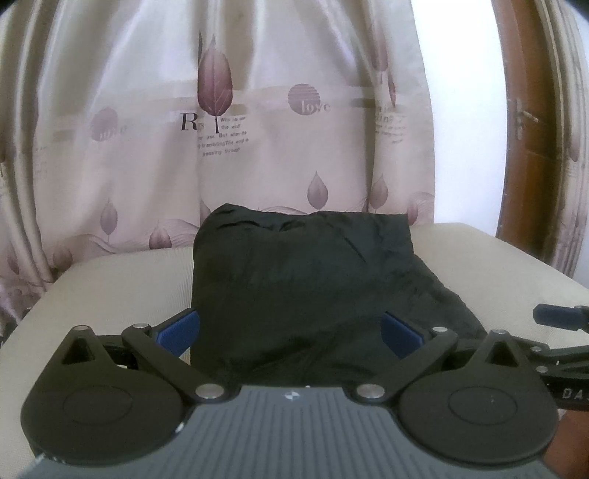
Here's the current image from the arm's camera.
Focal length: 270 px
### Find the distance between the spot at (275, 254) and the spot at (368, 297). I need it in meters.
Roughly 0.106 meters.

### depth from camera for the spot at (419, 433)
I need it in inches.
About 1.7 inches from the camera.

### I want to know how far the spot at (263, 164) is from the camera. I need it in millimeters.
It's about 607 millimeters away.

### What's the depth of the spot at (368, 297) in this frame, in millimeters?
I'd estimate 241 millimeters.

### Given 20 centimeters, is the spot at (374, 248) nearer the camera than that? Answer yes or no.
No

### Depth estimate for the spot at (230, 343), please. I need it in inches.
It's about 8.1 inches away.

